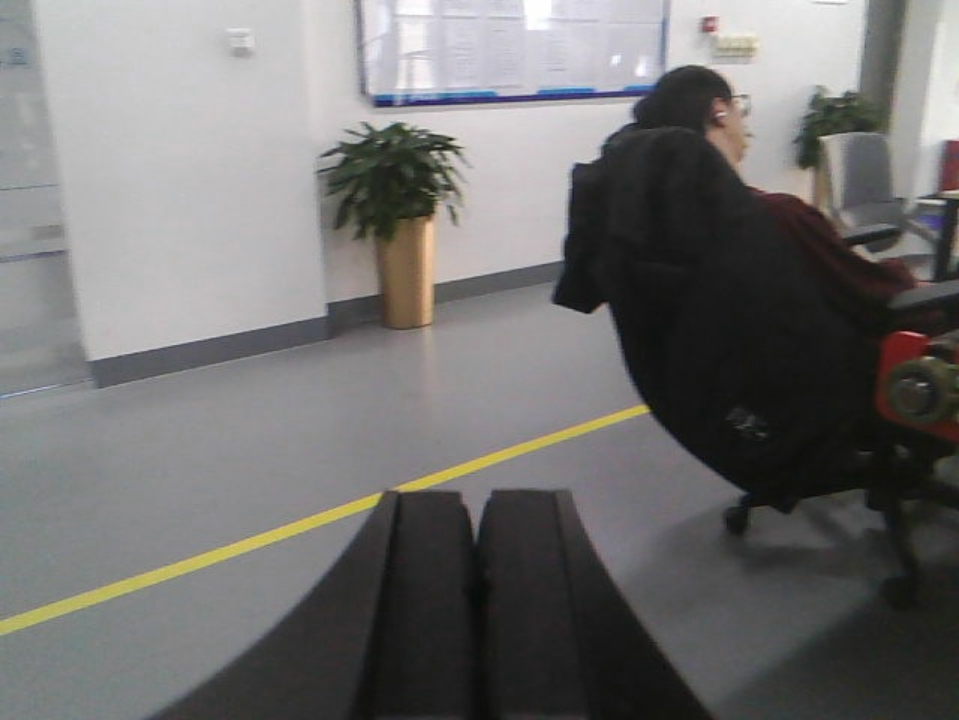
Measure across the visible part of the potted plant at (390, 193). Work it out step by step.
True size ≈ 79.8 cm
Edge pixels: (382, 293), (396, 123)
Apparent size = √((396 − 382)² + (293 − 123)²) = 171 px
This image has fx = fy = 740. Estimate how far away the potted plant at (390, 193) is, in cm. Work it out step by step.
Distance from the camera = focal length × true size ÷ apparent size = 740 × 79.8 ÷ 171 = 345.3 cm
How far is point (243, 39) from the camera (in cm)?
301.0
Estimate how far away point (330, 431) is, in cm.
237.7
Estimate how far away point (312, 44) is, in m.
3.372
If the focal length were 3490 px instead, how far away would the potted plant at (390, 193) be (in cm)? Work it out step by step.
Distance from the camera = focal length × true size ÷ apparent size = 3490 × 79.8 ÷ 171 = 1628.7 cm
